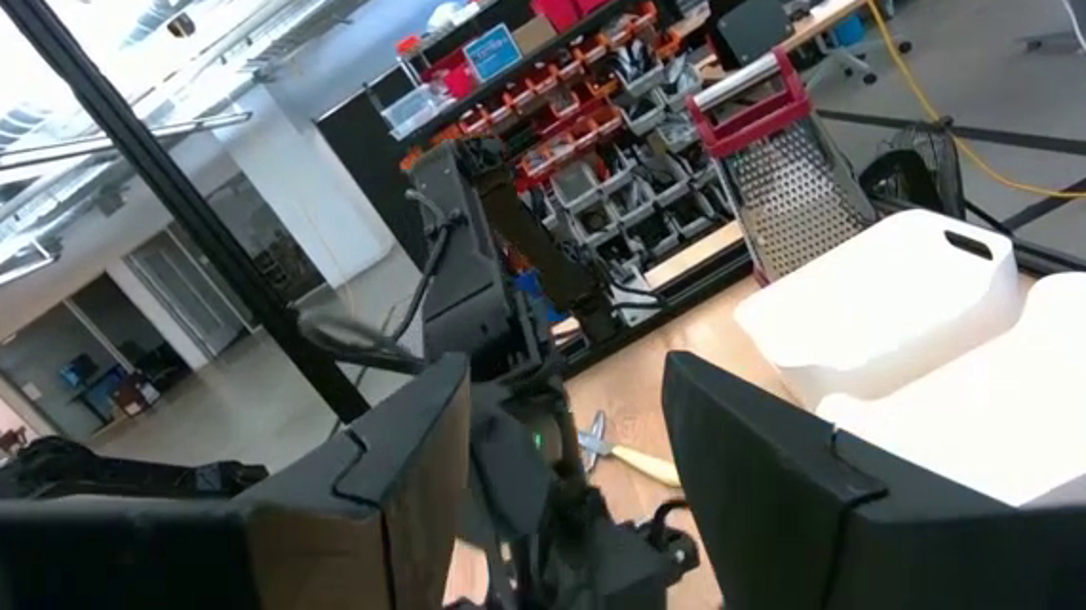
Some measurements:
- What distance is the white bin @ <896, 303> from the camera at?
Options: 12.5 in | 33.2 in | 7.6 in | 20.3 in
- 20.3 in
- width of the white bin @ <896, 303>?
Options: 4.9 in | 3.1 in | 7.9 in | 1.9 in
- 7.9 in
